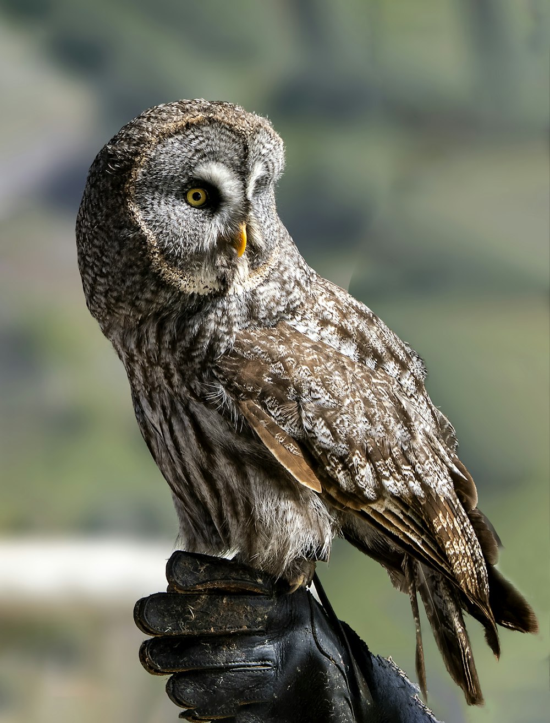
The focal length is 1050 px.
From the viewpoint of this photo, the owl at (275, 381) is 806 millimeters away.
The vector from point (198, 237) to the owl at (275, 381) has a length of 128 millimeters.
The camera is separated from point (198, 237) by 812 millimeters.
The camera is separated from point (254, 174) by 832 millimeters.
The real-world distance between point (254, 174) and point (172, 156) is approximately 70 millimeters.
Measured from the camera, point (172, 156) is 800 millimeters away.
